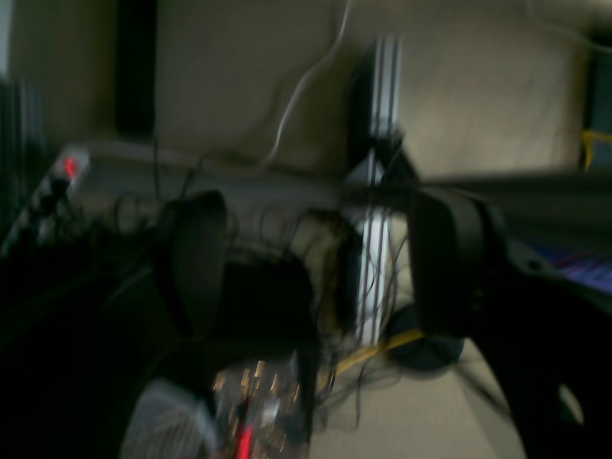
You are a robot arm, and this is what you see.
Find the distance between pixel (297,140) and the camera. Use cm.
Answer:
51.9
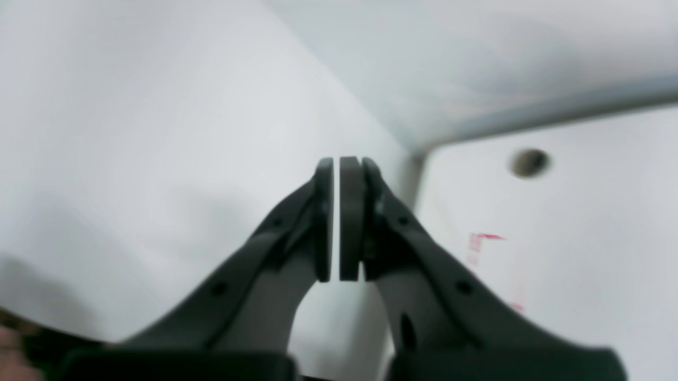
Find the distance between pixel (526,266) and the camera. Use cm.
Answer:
46.9
